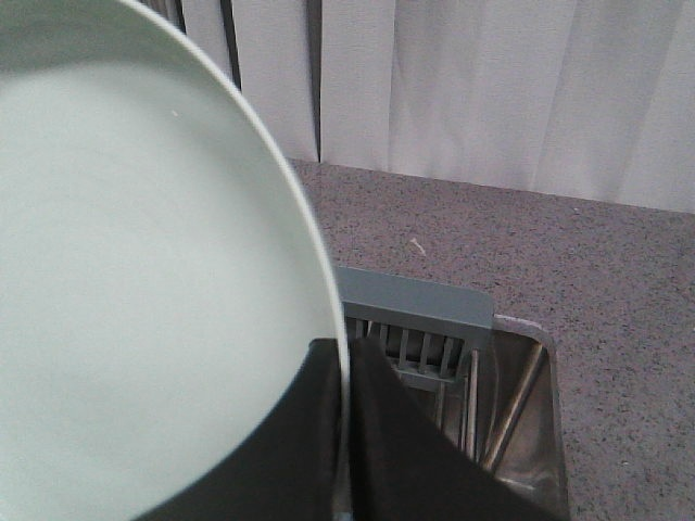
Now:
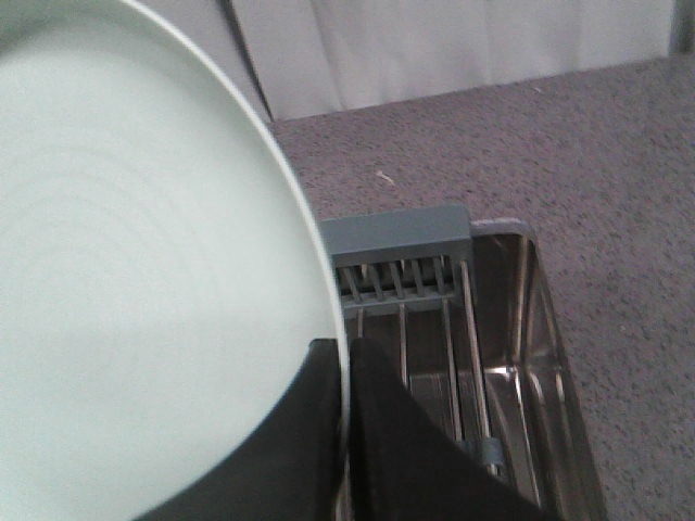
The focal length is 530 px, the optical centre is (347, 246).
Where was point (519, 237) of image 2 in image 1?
[535, 343]
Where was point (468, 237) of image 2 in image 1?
[488, 327]
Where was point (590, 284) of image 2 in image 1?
[600, 410]
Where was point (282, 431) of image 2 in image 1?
on the gripper
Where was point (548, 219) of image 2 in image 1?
[569, 335]
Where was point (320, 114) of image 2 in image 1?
[365, 168]
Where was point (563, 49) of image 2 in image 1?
[608, 180]
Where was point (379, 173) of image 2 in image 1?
[413, 240]
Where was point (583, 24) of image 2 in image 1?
[633, 163]
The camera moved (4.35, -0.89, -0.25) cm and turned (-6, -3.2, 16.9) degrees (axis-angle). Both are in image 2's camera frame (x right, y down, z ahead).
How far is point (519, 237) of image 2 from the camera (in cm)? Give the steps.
Same point in image 1: (535, 343)
Lens distortion: small
With the camera's turn undone = (535, 343) rotated by (6, 3.2, -16.9) degrees = (579, 225)
Parallax in x = 579 − 519 = 60 px
Pixels from centre = 579 − 347 = 232 px
Depth = (focal length × move right − pixels from centre × move ahead) ÷ parallax = (530 × 4.35 − 232 × (-0.25)) ÷ 60 = (2305.5 − (-58)) ÷ 60 = 2363.5 ÷ 60 = 39.4 cm
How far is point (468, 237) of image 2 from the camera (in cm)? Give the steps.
Same point in image 1: (488, 327)
Lens distortion: small
With the camera's turn undone = (488, 327) rotated by (6, 3.2, -16.9) degrees = (528, 223)
Parallax in x = 528 − 468 = 60 px
Pixels from centre = 528 − 347 = 181 px
Depth = (focal length × move right − pixels from centre × move ahead) ÷ parallax = (530 × 4.35 − 181 × (-0.25)) ÷ 60 = (2305.5 − (-45.25)) ÷ 60 = 2350.75 ÷ 60 = 39.2 cm
